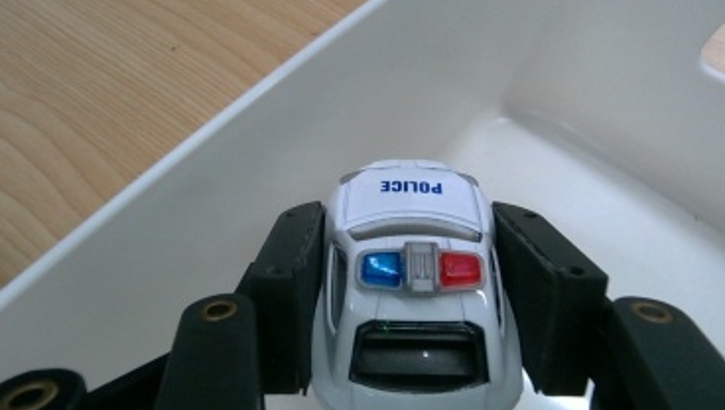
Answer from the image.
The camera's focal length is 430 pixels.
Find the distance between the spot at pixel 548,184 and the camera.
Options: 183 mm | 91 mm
183 mm
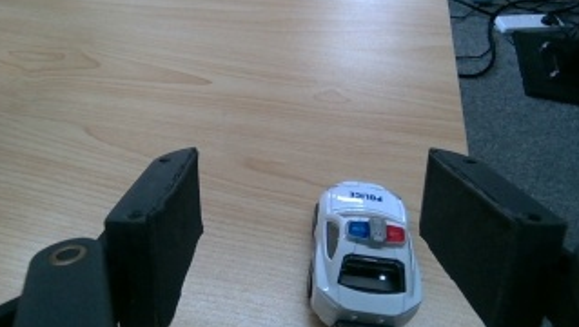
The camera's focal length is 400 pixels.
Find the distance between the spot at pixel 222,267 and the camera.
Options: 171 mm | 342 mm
171 mm
